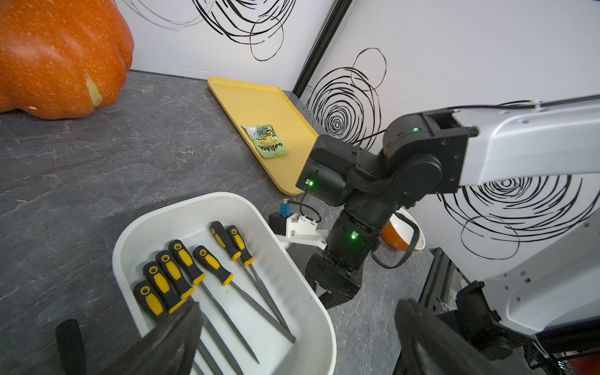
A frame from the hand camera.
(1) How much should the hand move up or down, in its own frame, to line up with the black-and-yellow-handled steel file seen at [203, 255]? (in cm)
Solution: 10.9 down
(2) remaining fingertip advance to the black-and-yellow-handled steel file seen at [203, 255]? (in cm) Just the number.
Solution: 14.7
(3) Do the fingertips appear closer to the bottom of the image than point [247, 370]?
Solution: no
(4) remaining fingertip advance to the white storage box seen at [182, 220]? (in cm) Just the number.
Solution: 16.3
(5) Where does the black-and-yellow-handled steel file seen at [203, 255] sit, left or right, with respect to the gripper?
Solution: left
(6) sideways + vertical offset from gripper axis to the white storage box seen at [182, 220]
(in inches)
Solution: 5.9 left, 2.7 down
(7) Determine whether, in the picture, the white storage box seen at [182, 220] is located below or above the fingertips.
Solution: above
